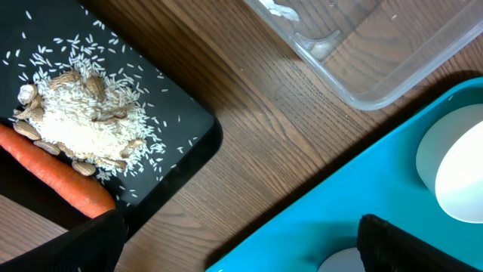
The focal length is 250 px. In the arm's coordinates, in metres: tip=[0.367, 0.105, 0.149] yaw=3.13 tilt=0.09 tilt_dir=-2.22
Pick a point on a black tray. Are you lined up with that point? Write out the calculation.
Black tray: at (63, 20)
Spot straight below the gripper: (234, 110)
Offset right in the image ≈ -0.140 m
Offset up in the image ≈ 0.079 m
Image right, in the arm's axes = (cos(yaw), sin(yaw)) = (cos(3.13), sin(3.13)) = (-1.000, 0.012)
Image up, in the arm's axes = (-sin(yaw), cos(yaw)) = (-0.012, -1.000)
Move = offset right * image right + offset up * image up = -0.140 * (-1.000, 0.012) + 0.079 * (-0.012, -1.000) = (0.139, -0.081) m
Target = tip + move = (0.367, 0.105) + (0.139, -0.081) = (0.506, 0.024) m
Length of the move = sqrt(0.139^2 + (-0.081)^2) = 0.161 m
Lined up (within 0.02 m)? 0.161 >= 0.02, so no
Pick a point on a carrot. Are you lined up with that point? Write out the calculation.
Carrot: at (76, 187)
Spot straight below the gripper: (234, 110)
Offset right in the image ≈ -0.155 m
Offset up in the image ≈ -0.071 m
Image right, in the arm's axes = (cos(yaw), sin(yaw)) = (cos(3.13), sin(3.13)) = (-1.000, 0.012)
Image up, in the arm's axes = (-sin(yaw), cos(yaw)) = (-0.012, -1.000)
Move = offset right * image right + offset up * image up = -0.155 * (-1.000, 0.012) + (-0.071) * (-0.012, -1.000) = (0.156, 0.069) m
Target = tip + move = (0.367, 0.105) + (0.156, 0.069) = (0.523, 0.174) m
Length of the move = sqrt(0.156^2 + 0.069^2) = 0.171 m
Lined up (within 0.02 m)? 0.171 >= 0.02, so no
